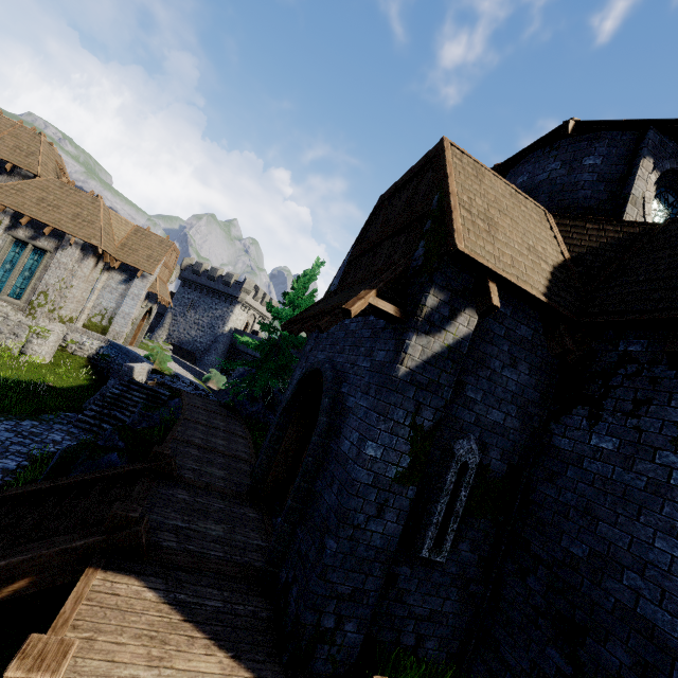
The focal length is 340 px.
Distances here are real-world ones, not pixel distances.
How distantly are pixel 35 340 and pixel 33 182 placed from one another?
10.1m

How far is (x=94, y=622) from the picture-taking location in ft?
12.7

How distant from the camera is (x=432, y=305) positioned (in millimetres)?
4914

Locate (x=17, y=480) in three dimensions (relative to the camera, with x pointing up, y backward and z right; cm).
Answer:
(-377, -903, -857)

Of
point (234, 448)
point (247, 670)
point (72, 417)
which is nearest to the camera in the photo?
point (247, 670)

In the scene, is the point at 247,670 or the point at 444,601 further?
the point at 444,601

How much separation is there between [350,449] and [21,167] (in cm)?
3037

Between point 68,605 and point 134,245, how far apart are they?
2673 cm

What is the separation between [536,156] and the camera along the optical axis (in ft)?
31.2

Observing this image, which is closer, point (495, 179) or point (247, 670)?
point (247, 670)

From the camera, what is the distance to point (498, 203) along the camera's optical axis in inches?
259

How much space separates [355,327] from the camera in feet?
23.6

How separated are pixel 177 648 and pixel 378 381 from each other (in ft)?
13.2

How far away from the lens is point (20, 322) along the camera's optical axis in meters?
20.2

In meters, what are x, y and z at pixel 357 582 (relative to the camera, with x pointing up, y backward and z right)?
(-3.26, -4.54, 0.25)

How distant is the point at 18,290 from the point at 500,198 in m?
26.5

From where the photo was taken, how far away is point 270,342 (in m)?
18.9

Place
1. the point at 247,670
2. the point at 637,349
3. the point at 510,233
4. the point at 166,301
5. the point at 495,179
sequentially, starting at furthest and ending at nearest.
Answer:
1. the point at 166,301
2. the point at 495,179
3. the point at 510,233
4. the point at 637,349
5. the point at 247,670

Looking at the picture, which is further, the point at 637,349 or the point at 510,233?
the point at 510,233

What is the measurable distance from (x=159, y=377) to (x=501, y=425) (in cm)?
2004

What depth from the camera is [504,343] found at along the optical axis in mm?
5586

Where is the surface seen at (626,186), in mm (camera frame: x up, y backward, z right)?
(3460, -7715, 6546)

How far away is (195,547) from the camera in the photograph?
5.89 metres
